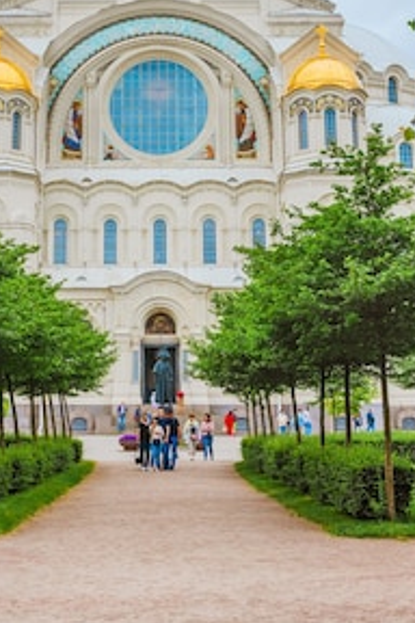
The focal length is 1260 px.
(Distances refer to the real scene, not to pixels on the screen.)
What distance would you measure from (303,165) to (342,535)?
36.8 metres

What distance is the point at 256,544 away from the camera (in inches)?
672

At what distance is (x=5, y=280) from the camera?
21033 mm

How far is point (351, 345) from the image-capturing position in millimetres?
19420

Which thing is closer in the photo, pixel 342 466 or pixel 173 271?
pixel 342 466

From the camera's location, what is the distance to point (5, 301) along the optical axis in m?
20.9

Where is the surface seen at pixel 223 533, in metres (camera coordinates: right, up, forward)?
(0.22, -3.15, 18.51)

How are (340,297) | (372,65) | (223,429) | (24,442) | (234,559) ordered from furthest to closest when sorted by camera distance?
1. (372,65)
2. (223,429)
3. (24,442)
4. (340,297)
5. (234,559)

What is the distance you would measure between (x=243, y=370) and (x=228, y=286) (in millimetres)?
21719

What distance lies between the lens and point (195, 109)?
57.4m

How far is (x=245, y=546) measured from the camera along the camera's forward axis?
55.4 feet

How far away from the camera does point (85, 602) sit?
12322 millimetres

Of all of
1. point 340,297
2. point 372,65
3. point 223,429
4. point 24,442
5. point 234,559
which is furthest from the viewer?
point 372,65

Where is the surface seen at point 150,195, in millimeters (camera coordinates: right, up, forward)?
(-2507, 5066, 54912)

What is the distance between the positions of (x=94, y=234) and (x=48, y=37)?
10.2m

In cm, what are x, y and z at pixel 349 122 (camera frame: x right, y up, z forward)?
(616, 821, 5440)

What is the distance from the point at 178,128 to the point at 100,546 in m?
41.8

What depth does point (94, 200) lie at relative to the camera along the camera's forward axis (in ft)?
181

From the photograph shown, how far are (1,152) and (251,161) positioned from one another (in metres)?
11.4

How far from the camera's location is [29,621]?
11254 mm

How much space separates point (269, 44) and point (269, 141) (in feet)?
14.6

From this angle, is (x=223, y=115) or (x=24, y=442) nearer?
(x=24, y=442)
